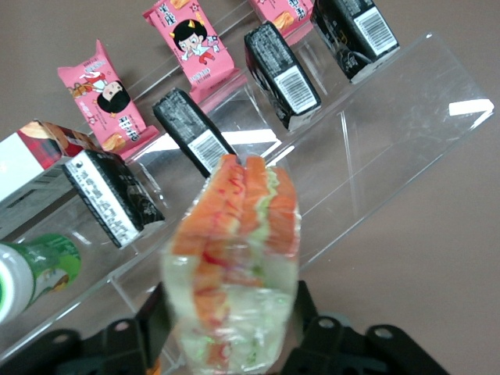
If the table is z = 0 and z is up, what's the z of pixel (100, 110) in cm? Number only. 6.8
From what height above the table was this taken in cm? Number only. 35.8
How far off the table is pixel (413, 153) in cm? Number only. 0.0
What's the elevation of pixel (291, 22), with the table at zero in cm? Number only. 6.6
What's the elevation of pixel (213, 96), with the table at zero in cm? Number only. 5.0
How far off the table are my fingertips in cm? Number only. 20.1
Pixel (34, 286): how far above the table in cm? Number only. 15.3
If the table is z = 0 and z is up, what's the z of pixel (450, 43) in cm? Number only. 0.0
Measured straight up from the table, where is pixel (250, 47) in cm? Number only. 14.3
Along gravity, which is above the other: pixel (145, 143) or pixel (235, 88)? pixel (145, 143)
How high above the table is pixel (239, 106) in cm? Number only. 1.8
